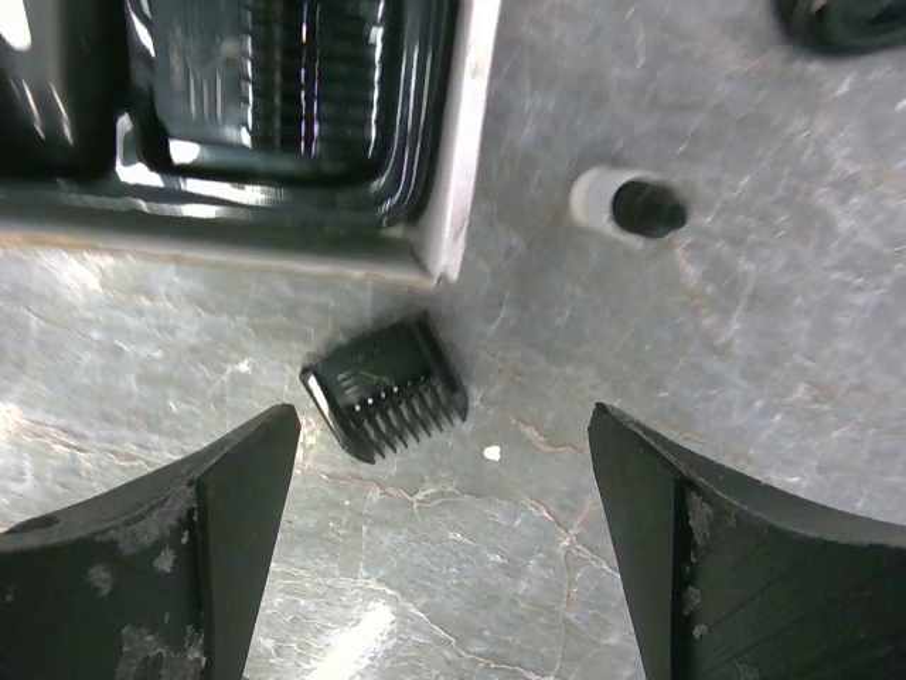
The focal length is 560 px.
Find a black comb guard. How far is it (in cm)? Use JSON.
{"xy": [388, 388], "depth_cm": 19.3}
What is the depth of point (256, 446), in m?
0.12
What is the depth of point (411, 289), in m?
0.19
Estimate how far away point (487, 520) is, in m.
0.23
